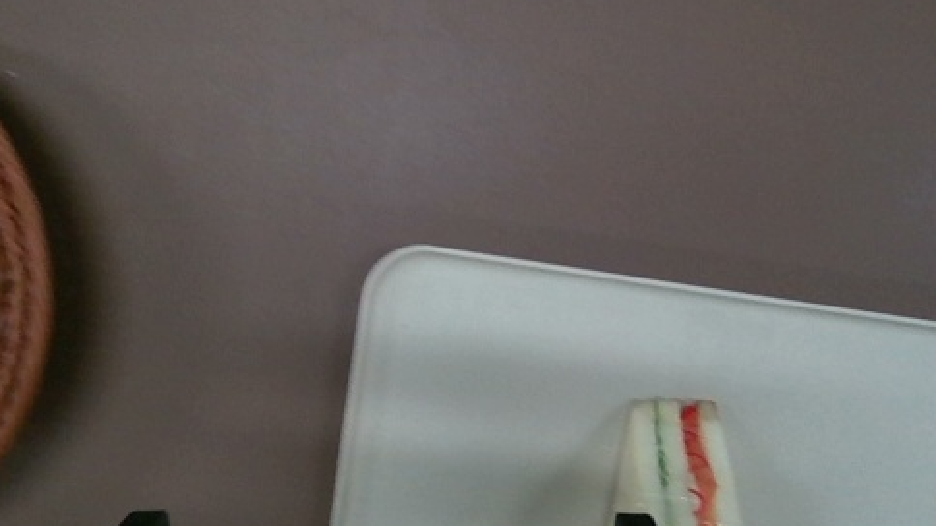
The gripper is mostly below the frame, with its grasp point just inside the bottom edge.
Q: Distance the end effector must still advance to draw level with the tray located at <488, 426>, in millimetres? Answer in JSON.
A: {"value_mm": 257}
